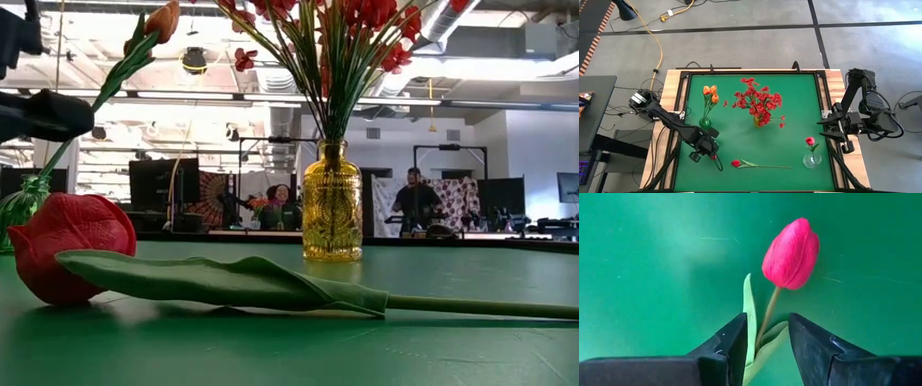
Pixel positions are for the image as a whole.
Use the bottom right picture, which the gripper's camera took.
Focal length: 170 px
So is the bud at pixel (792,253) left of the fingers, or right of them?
Right.
